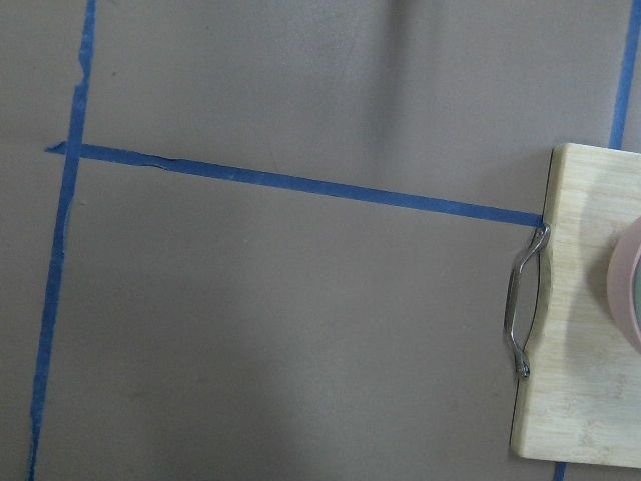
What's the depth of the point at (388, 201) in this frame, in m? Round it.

0.35 m

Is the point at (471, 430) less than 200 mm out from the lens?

no

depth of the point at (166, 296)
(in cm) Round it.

34 cm

